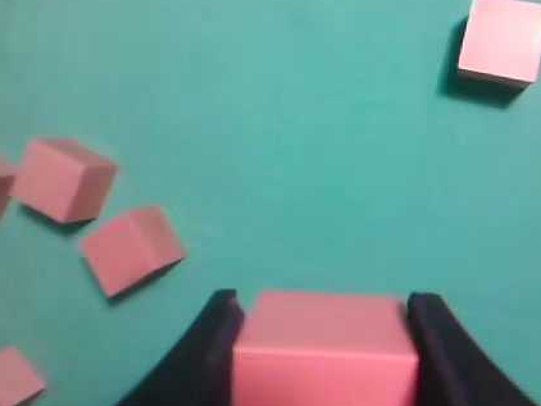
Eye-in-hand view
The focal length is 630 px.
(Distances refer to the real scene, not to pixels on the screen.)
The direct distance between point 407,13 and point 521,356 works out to 160 millimetres.
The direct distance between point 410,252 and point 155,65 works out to 152 millimetres.
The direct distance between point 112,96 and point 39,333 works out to 129 millimetres.
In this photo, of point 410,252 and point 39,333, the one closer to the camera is point 410,252.
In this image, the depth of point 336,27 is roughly 283 millimetres.
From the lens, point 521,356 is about 276 millimetres away.
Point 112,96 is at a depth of 319 millimetres.
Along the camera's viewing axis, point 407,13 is 273 millimetres out.
